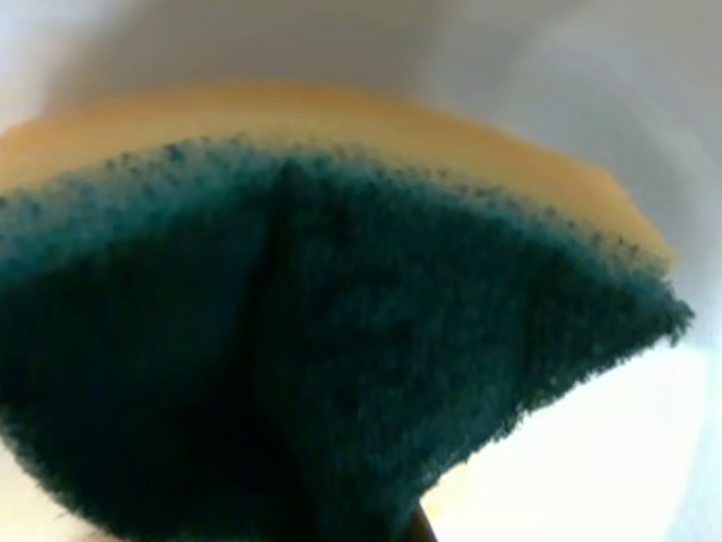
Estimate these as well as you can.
Estimate how far from the lens pixel [94, 382] is. Answer: roughly 7.4 centimetres
Estimate depth: pixel [190, 391]. Answer: roughly 7.5 centimetres
Which is at less depth: pixel [316, 406] or pixel [464, 100]? Answer: pixel [316, 406]
